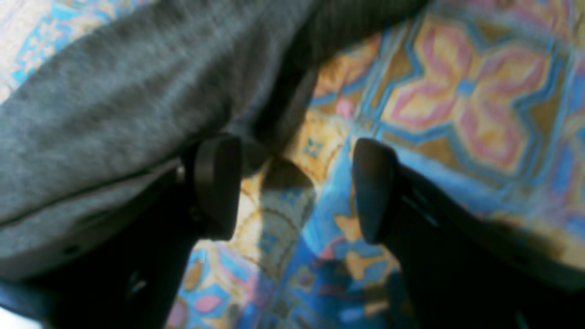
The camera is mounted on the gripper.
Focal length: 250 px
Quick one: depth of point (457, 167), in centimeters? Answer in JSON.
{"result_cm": 11.9}
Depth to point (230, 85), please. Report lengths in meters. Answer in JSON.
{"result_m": 0.139}
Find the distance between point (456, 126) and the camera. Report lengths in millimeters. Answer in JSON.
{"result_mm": 124}
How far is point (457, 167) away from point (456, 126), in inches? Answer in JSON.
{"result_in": 0.8}
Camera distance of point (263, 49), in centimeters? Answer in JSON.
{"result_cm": 13.4}
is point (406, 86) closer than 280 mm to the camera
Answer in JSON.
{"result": true}
